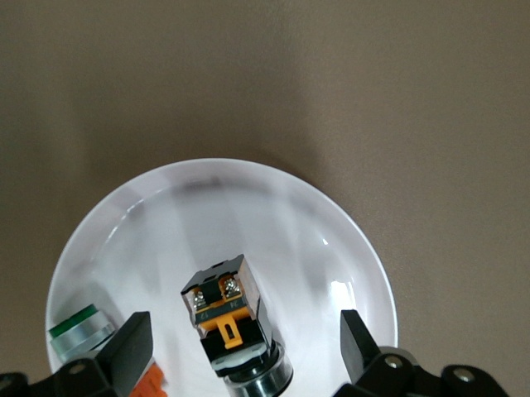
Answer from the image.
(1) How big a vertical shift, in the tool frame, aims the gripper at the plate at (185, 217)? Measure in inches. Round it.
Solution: 2 in up
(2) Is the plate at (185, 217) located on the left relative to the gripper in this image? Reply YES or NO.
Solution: YES
